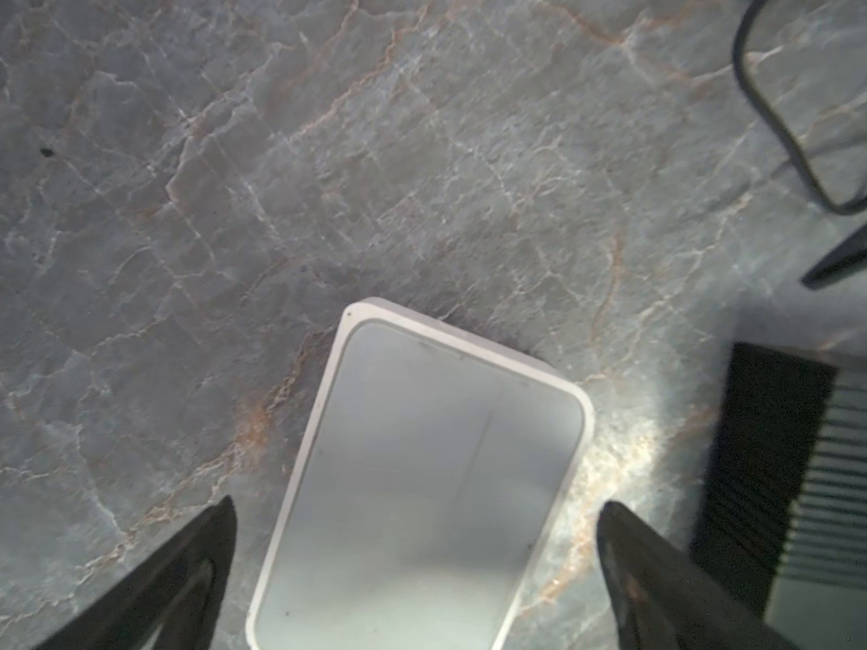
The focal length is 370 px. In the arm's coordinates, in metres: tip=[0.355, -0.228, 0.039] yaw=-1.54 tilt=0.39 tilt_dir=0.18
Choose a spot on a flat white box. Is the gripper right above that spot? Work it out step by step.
Flat white box: at (442, 405)
Where the gripper would land: (404, 518)
Error right in the picture ~ 0.010 m
Error up in the picture ~ 0.031 m
Picture right, in the arm's axes = (cos(yaw), sin(yaw)) = (cos(-1.54), sin(-1.54)) = (0.031, -1.000)
Picture up, in the arm's axes = (-sin(yaw), cos(yaw)) = (1.000, 0.031)
Move = error right * picture right + error up * picture up = 0.010 * (0.031, -1.000) + 0.031 * (1.000, 0.031) = (0.031, -0.009) m
Target = tip + move = (0.355, -0.228) + (0.031, -0.009) = (0.386, -0.237) m
Length of the move = sqrt(0.031**2 + (-0.009)**2) = 0.032 m
Lined up (within 0.02 m)? 0.032 >= 0.02, so no
